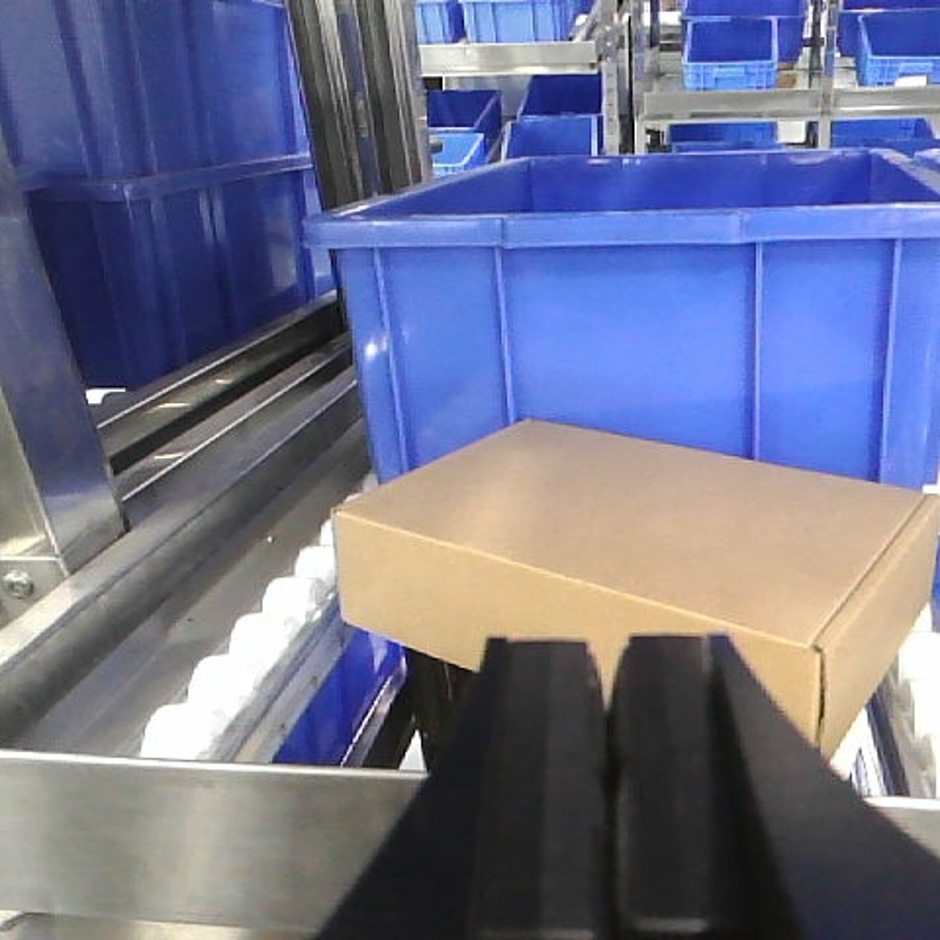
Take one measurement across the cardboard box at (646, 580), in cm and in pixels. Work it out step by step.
Real size: about 25.2 cm
Edges: (334, 523), (910, 630)
Size in pixels = sqrt((910 - 334)^2 + (630 - 523)^2) = 586 px
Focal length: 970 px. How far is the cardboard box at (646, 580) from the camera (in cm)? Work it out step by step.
Distance = focal length * real size / size in pixels = 970 * 25.2 / 586 = 41.7 cm
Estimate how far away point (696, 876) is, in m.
0.077
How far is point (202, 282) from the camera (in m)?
0.870
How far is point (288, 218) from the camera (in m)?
0.992
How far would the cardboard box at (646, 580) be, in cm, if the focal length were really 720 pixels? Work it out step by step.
Distance = focal length * real size / size in pixels = 720 * 25.2 / 586 = 31.0 cm
